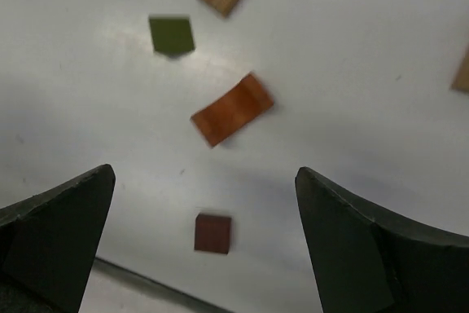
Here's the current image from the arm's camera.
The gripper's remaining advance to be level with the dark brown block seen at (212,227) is 0.035 meters.
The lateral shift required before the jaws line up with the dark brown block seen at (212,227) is 0.003 meters to the right.
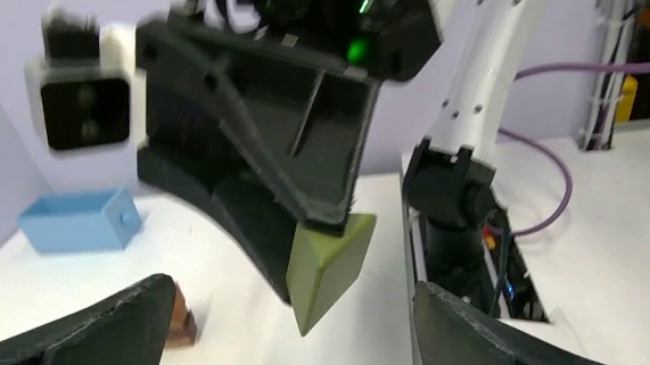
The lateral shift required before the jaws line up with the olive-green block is 0.011 meters to the right.
